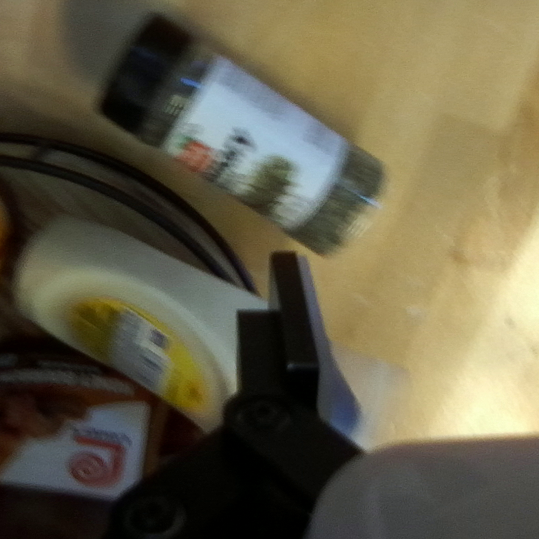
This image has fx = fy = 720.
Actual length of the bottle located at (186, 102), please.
10.6 cm
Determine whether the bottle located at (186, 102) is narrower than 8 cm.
Yep
